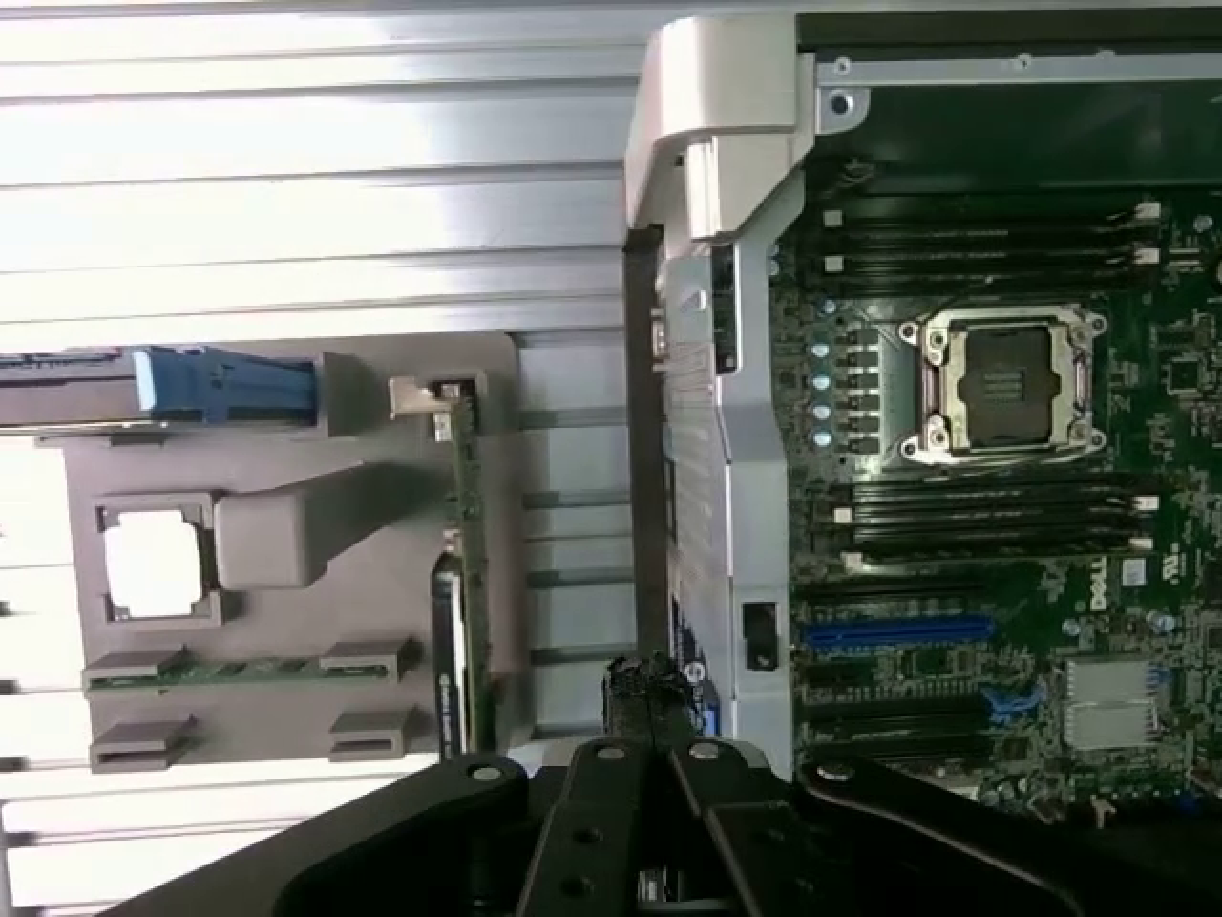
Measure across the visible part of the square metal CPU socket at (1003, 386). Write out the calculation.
Actual size ≈ 7.5 cm
Edges: (1002, 306), (1005, 462)
Apparent size = sqrt((1005 - 1002)^2 + (462 - 306)^2) = 156 px
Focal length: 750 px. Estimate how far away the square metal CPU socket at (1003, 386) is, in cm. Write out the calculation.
Depth = focal length * actual size / apparent size = 750 * 7.5 / 156 = 36.1 cm
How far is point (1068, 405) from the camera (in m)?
0.357
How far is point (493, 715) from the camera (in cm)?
33.5
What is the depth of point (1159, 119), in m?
0.255
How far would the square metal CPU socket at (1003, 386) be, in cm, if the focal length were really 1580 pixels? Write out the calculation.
Depth = focal length * actual size / apparent size = 1580 * 7.5 / 156 = 76.0 cm
